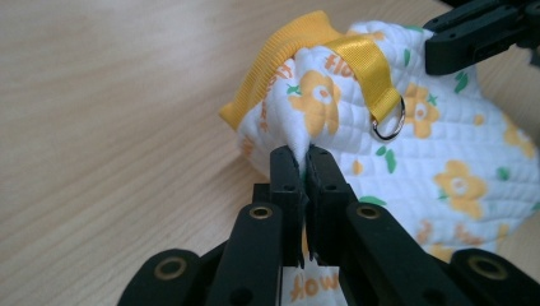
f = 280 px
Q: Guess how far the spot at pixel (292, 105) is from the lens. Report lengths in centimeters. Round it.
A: 10 centimeters
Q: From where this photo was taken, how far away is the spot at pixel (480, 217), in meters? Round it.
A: 0.13 meters
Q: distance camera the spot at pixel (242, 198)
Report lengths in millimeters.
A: 182 millimeters
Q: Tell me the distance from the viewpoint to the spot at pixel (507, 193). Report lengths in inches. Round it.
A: 6 inches
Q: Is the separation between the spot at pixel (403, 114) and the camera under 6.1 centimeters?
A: Nope
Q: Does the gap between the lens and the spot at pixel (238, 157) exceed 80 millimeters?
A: Yep
